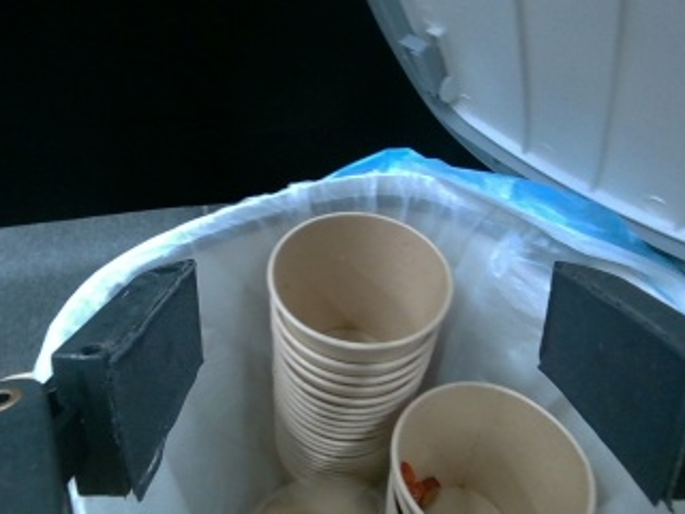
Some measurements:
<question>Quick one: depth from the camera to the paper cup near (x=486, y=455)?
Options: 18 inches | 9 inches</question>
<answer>9 inches</answer>
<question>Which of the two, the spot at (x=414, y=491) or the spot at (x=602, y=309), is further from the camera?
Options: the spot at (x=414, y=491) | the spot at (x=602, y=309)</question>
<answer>the spot at (x=414, y=491)</answer>
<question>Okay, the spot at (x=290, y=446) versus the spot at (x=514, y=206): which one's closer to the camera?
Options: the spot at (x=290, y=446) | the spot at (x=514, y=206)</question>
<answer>the spot at (x=514, y=206)</answer>
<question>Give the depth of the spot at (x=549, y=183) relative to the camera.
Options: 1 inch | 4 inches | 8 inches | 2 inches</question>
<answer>8 inches</answer>
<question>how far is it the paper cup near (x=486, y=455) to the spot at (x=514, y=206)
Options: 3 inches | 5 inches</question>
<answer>5 inches</answer>
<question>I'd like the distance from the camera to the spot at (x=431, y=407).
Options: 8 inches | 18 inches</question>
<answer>8 inches</answer>
